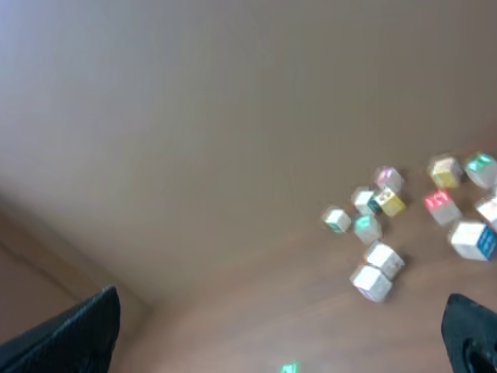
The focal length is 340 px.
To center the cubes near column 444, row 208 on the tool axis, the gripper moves 8 inches to the right and 5 inches down.
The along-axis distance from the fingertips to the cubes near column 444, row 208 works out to 12 inches.
